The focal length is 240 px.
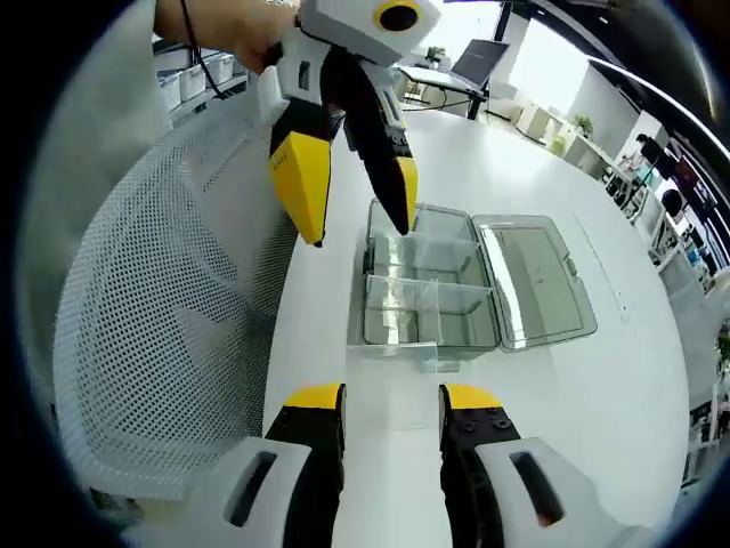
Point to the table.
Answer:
[593,388]

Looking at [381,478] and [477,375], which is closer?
[381,478]

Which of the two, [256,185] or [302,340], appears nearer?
[302,340]

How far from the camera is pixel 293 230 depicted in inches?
11.67

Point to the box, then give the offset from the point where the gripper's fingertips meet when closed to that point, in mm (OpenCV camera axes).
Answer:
(428, 291), offset (27, -43, 76)

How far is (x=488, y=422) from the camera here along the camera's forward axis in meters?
0.07

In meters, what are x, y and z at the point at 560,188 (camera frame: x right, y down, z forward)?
(0.511, -0.256, 0.520)

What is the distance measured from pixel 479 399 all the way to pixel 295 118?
0.464 feet

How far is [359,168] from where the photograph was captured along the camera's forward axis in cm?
36.5

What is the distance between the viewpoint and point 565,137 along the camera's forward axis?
7.784 ft

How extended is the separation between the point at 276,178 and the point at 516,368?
0.883 ft

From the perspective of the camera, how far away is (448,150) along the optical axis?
46.9cm

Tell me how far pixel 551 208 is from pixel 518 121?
14.704ft

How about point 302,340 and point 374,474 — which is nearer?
point 374,474

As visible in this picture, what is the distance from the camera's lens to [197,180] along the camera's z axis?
16.4cm

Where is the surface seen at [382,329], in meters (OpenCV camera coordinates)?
(-0.001, 0.048, 0.222)

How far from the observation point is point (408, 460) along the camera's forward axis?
15.9 cm

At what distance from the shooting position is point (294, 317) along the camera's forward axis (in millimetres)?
214

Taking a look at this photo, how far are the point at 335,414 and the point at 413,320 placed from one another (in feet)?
0.54
